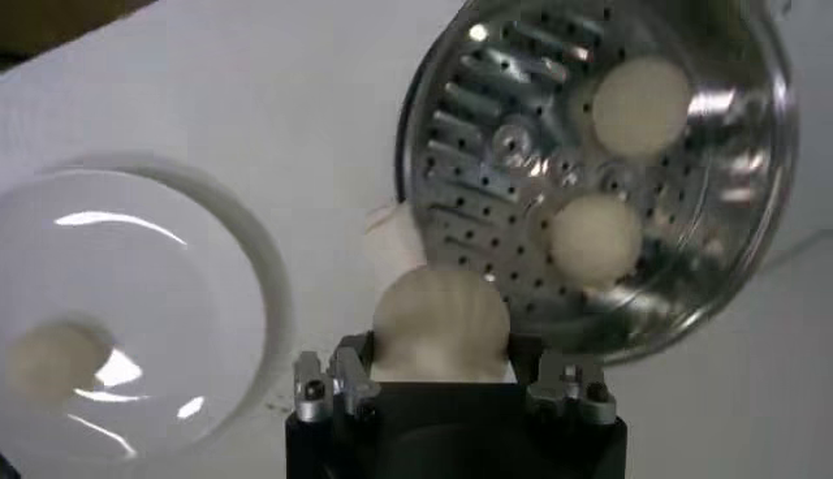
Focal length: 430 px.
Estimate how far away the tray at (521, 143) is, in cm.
33.0
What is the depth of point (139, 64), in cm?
43.1
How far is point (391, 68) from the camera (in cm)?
47.3
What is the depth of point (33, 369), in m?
0.431
